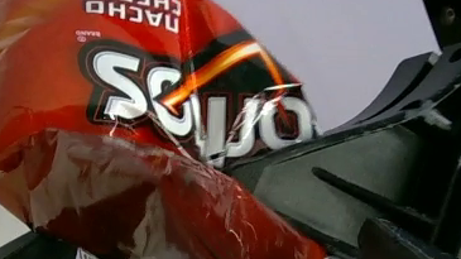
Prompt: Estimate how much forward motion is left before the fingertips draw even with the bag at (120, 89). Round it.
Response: 1 inch

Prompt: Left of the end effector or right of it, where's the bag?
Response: left

